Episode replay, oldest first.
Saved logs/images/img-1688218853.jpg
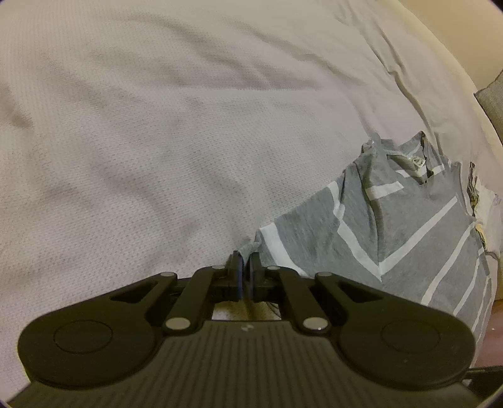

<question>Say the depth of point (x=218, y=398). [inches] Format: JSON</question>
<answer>{"estimate_in": 1.5}</answer>
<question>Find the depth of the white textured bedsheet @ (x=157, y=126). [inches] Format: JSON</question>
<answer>{"estimate_in": 5.9}</answer>
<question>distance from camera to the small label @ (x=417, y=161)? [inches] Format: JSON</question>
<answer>{"estimate_in": 12.6}</answer>
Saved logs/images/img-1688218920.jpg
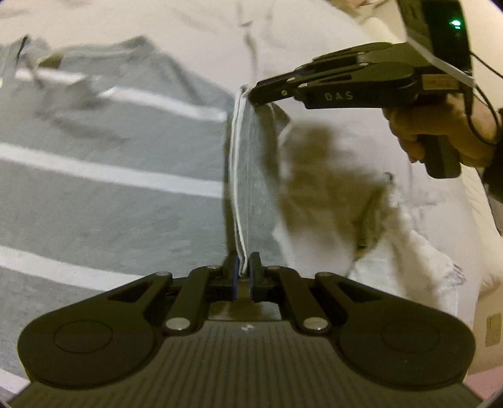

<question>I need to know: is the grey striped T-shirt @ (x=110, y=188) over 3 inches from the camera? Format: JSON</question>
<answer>{"estimate": true}</answer>
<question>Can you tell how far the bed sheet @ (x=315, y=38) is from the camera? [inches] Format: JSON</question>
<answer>{"estimate_in": 13.5}</answer>
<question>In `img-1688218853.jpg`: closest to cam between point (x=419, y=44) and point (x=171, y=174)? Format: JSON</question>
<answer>{"estimate": "point (x=171, y=174)"}</answer>
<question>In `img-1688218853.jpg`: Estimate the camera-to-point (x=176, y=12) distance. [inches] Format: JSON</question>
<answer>{"estimate_in": 7.2}</answer>
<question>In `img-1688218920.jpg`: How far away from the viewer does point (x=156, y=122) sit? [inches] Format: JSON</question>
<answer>{"estimate_in": 6.9}</answer>
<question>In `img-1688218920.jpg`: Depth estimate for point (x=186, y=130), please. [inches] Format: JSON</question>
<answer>{"estimate_in": 7.4}</answer>
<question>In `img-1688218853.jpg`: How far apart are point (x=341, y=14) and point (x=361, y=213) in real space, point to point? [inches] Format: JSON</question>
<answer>{"estimate_in": 26.3}</answer>
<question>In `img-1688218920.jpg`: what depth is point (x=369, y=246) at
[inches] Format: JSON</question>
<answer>{"estimate_in": 9.2}</answer>
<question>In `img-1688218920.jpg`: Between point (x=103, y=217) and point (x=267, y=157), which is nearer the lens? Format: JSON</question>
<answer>{"estimate": "point (x=103, y=217)"}</answer>
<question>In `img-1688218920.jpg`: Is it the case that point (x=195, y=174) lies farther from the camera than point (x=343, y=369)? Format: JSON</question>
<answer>{"estimate": true}</answer>
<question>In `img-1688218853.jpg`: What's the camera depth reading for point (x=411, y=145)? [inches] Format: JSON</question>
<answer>{"estimate_in": 13.1}</answer>
